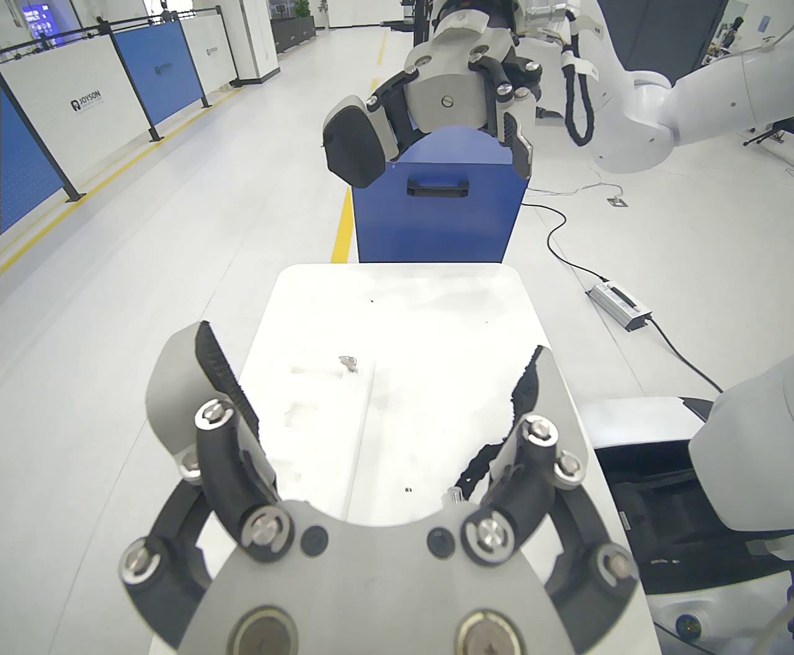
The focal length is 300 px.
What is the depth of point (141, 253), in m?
1.888
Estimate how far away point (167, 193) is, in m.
2.429
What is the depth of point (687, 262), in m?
1.705
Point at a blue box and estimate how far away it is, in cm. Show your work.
Location: (450, 198)
Opposite edges: (352, 194), (523, 194)
Size in the image = 523 - 352 = 171 px
Real size ~ 40.1 cm
Depth = focal length * real size / size in the image = 300 * 40.1 / 171 = 70.4 cm
